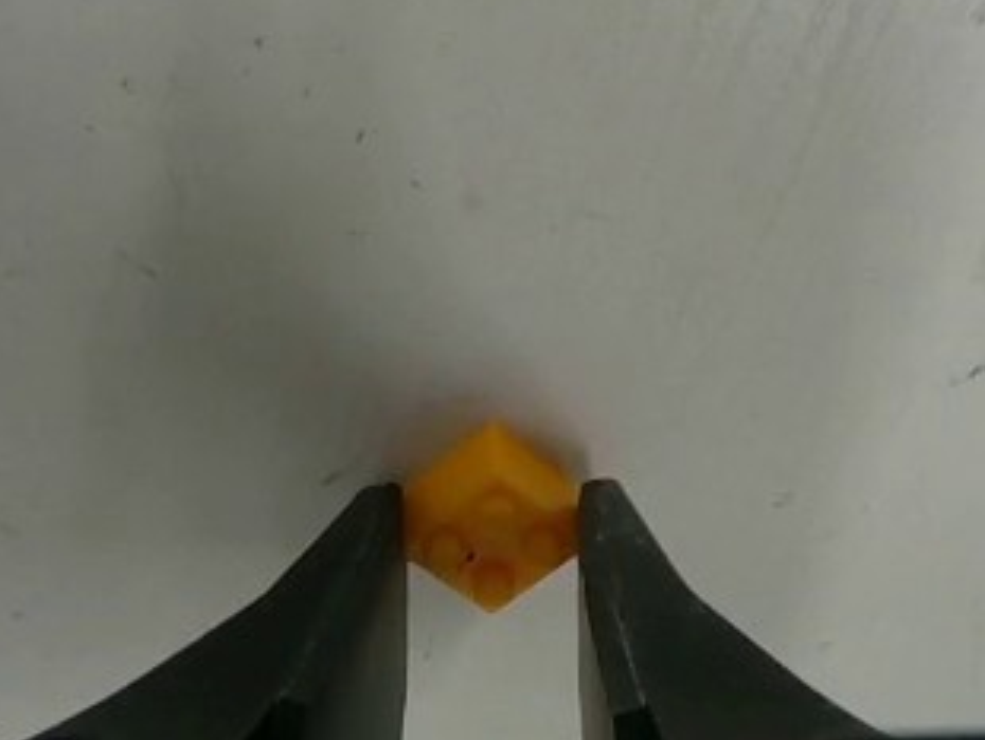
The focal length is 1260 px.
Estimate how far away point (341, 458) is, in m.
0.146
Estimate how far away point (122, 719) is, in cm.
8.0
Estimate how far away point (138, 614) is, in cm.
15.6
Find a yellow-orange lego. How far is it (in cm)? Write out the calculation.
Pixel: (494, 503)
Endpoints: (428, 567), (556, 468)
Size in the image = √((556 - 428)² + (567 - 468)²) = 162 px
Real size ≈ 1.9 cm
Distance = focal length × real size / size in the image = 1260 × 1.9 / 162 = 14.8 cm
